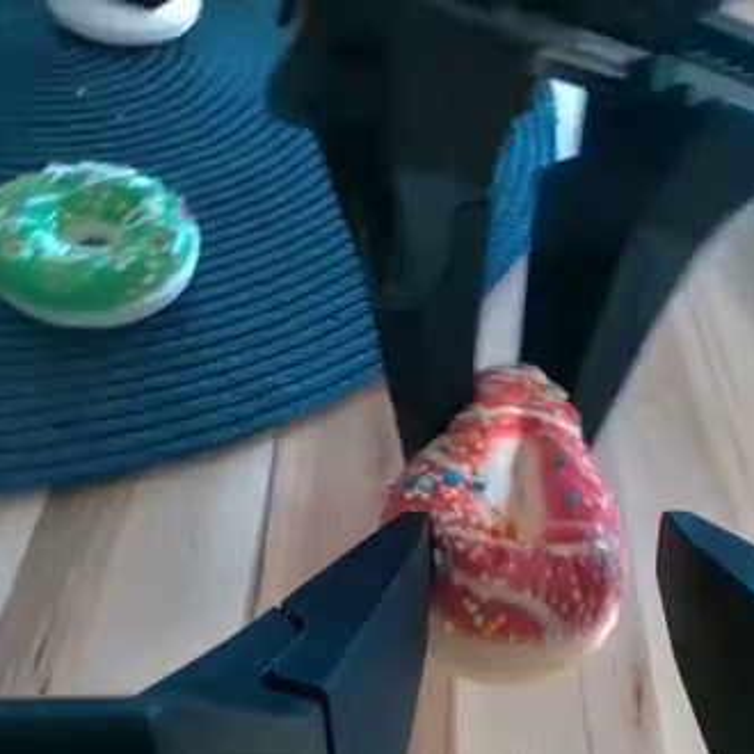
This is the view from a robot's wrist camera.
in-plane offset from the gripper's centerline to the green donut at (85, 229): 4 in to the left; 1 in up.
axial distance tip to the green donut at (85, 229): 3 in.
